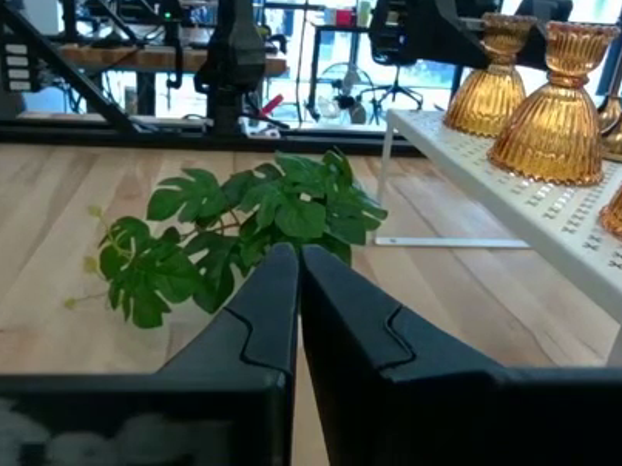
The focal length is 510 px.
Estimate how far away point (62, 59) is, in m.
0.710
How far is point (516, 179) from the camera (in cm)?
30.4
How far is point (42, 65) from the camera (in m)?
0.744
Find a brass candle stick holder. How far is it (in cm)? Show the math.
Pixel: (545, 148)
Edges: (543, 180), (561, 23)
Apparent size = √((561 - 543)² + (180 - 23)²) = 158 px
Physical size ≈ 9.7 cm
Distance = focal length · physical size / apparent size = 510 · 9.7 / 158 = 31.3 cm
